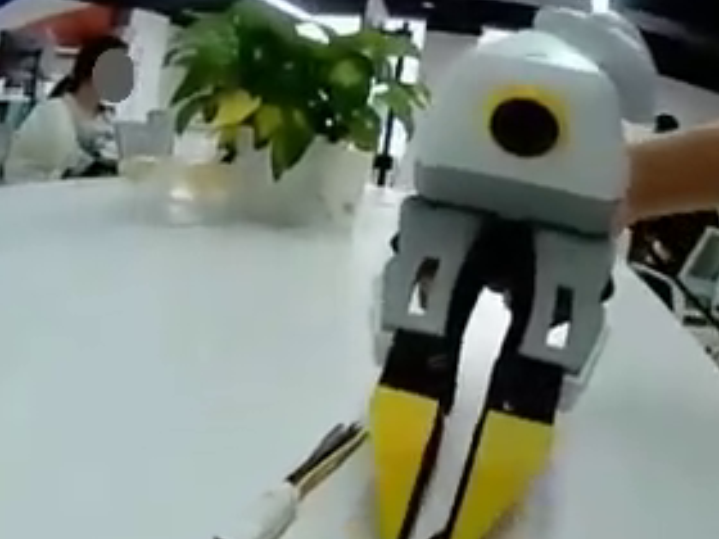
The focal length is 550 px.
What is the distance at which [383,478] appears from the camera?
0.476 ft

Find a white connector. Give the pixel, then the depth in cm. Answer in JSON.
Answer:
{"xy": [263, 519], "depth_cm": 13.9}

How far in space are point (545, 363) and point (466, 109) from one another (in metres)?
0.09

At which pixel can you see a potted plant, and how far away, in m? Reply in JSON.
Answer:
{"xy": [288, 83], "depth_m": 0.657}

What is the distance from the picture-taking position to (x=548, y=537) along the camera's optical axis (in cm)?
15.8

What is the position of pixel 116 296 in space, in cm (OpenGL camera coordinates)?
(-16.5, -1.3, -34.3)

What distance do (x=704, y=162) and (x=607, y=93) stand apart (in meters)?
0.17

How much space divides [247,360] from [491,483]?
16.2cm

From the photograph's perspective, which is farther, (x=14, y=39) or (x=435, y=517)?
(x=14, y=39)

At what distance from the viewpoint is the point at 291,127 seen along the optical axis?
65.1 cm

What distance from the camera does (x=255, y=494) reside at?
16.4cm

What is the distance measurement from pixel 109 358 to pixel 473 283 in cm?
17.7

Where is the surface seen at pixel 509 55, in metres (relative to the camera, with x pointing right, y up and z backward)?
(0.049, 0.074, -0.168)

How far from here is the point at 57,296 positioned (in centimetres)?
32.5

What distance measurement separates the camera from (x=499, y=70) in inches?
6.58

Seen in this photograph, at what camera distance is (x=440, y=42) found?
5236 mm

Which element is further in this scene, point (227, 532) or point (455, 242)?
point (455, 242)

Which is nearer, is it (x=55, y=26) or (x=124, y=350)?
(x=124, y=350)

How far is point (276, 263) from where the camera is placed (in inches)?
19.47
